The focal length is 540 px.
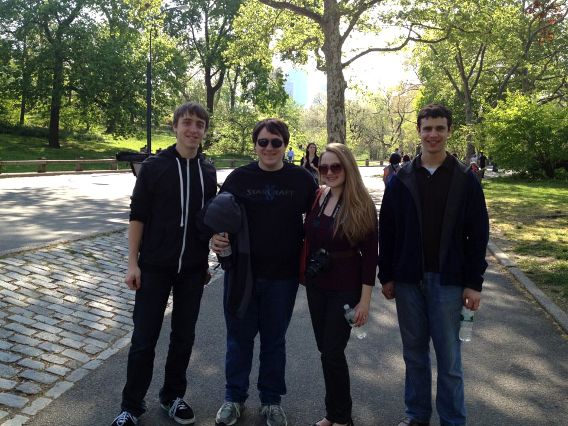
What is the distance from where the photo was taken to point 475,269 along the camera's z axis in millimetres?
3123

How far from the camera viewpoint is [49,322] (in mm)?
5238

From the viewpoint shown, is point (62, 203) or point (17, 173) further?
point (17, 173)

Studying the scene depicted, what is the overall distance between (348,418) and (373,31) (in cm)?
2191

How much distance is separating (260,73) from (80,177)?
23143mm

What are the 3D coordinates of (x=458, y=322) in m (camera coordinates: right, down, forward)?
(1.03, 0.65, 3.19)

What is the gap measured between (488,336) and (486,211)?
2695 millimetres

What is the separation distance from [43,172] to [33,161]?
36.2 inches

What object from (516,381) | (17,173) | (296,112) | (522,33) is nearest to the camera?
(516,381)

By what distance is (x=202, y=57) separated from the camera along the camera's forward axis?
161 feet

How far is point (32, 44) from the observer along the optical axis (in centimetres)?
4106

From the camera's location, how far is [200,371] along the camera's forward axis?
4293mm

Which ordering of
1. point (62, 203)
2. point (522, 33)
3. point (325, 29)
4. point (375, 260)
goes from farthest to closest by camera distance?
point (522, 33) → point (325, 29) → point (62, 203) → point (375, 260)

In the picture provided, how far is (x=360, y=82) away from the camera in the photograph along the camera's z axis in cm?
2503

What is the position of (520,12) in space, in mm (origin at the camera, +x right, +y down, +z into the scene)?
(13556, -11457, 30719)

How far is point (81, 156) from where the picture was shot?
38.9 m

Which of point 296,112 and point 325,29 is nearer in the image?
point 325,29

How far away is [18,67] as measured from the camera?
3950 cm

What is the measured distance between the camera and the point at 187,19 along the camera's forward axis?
157ft

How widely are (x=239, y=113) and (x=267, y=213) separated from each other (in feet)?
164

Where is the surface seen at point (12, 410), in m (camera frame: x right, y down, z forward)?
(-1.77, 1.29, 3.49)

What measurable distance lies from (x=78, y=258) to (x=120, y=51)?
3594cm

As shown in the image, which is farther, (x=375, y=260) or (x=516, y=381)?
(x=516, y=381)
